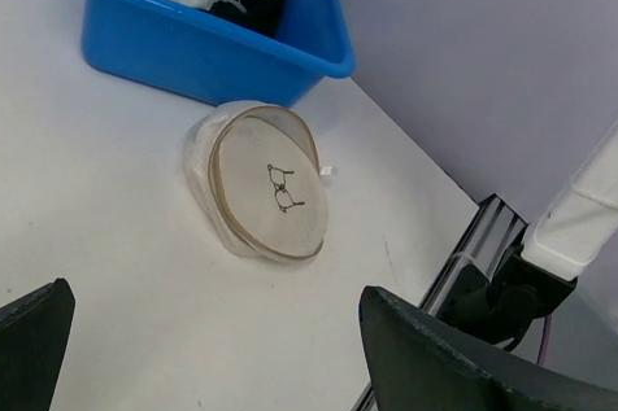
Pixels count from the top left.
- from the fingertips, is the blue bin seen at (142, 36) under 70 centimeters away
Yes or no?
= yes
